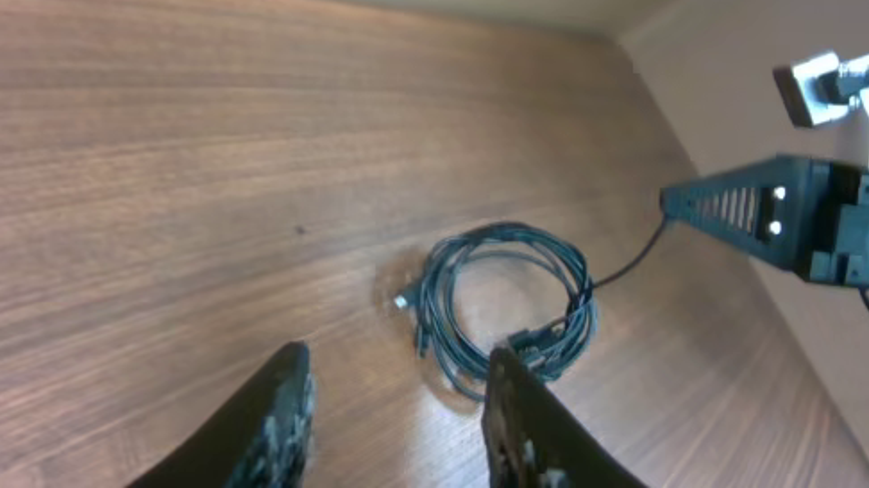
- The coil near (548, 345) on the left side of the tool? Yes or no?
- No.
- How far from the camera would you say the coil near (548, 345) is? Don't use digits.
- Forty-three centimetres.
